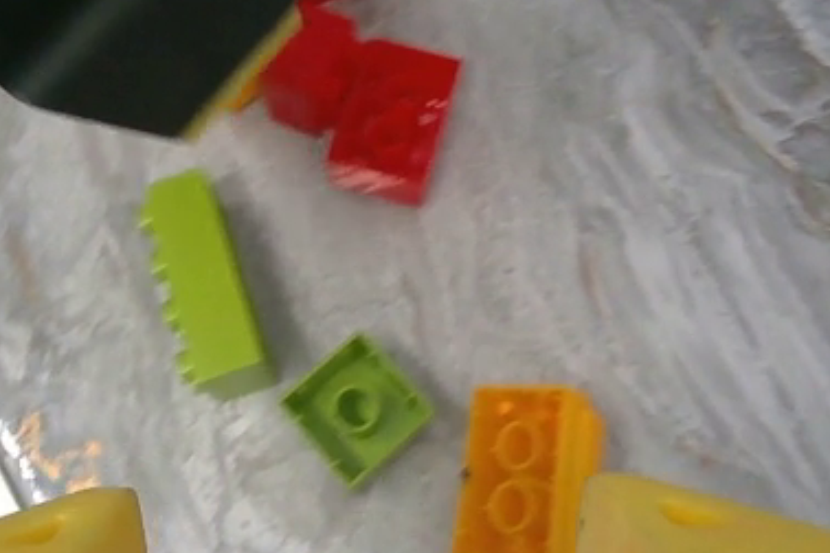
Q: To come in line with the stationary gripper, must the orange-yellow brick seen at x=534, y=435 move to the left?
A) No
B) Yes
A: B) Yes
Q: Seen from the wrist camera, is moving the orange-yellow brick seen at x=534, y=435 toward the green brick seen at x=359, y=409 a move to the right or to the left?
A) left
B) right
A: A) left
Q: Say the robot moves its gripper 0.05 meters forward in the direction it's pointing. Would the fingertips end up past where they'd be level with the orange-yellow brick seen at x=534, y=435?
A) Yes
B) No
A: B) No
